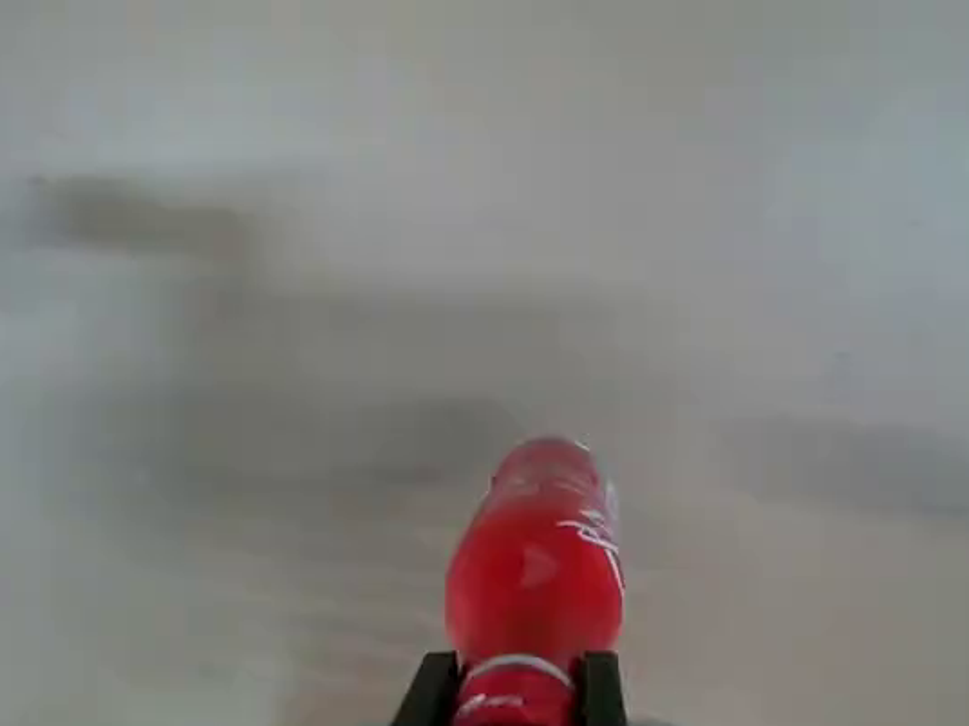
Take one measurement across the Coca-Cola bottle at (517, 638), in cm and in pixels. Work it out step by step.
Actual size ≈ 4.1 cm
Edge pixels: (448, 638), (616, 640)
Size in the image = √((616 - 448)² + (640 - 638)²) = 168 px
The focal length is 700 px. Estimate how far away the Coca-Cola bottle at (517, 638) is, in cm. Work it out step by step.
Distance = focal length × actual size / size in the image = 700 × 4.1 / 168 = 17.1 cm
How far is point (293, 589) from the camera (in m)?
0.55
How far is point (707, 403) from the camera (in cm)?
44.6
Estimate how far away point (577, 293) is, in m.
0.44
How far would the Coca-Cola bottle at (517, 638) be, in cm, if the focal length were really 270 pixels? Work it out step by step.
Distance = focal length × actual size / size in the image = 270 × 4.1 / 168 = 6.6 cm
